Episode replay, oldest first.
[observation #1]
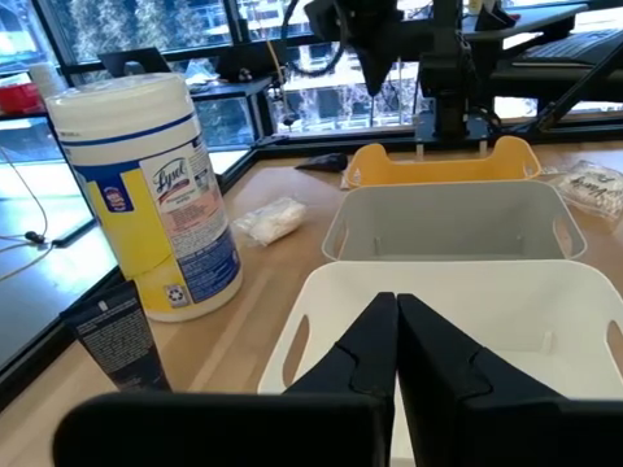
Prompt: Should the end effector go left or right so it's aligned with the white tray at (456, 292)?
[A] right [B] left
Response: A

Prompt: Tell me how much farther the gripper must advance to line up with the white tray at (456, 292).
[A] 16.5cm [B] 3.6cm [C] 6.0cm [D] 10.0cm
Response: A

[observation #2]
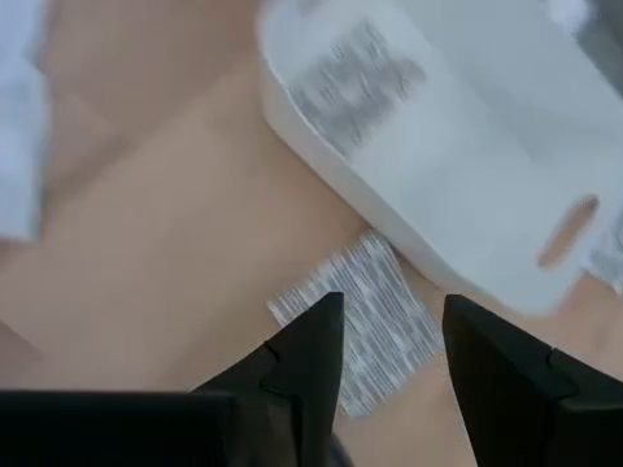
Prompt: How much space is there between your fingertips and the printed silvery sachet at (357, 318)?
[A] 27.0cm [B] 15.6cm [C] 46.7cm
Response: B

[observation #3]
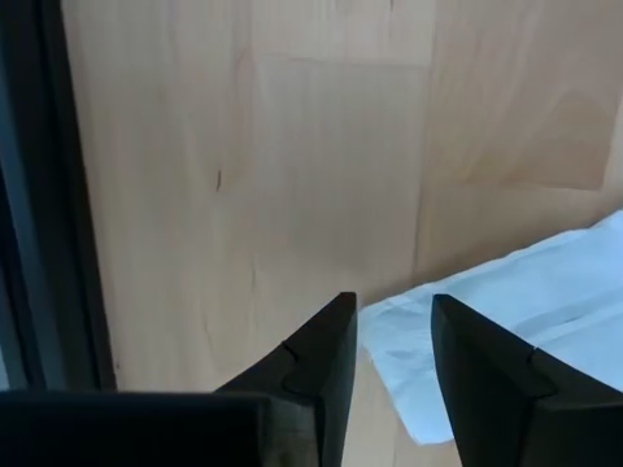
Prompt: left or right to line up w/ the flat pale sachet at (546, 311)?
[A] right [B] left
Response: A

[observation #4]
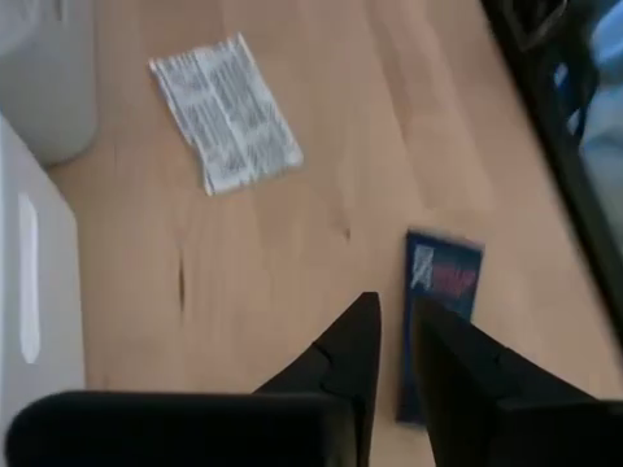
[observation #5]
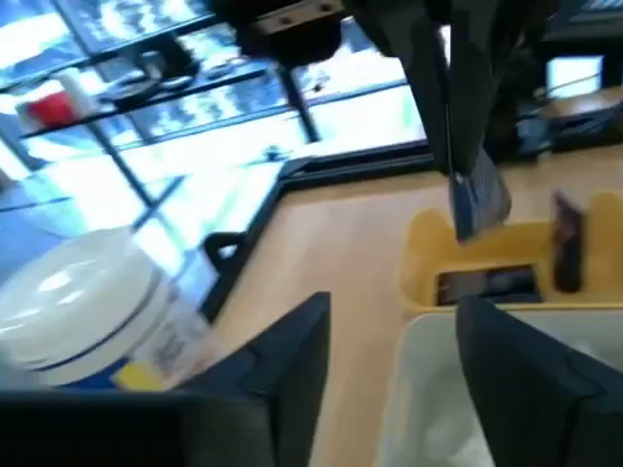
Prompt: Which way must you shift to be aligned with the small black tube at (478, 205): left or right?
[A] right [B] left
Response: A

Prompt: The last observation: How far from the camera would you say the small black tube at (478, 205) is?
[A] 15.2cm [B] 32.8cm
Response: A

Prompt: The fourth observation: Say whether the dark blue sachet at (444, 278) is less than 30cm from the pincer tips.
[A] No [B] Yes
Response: B

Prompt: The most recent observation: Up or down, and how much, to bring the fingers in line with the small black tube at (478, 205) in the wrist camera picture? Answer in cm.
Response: 1.4cm up.

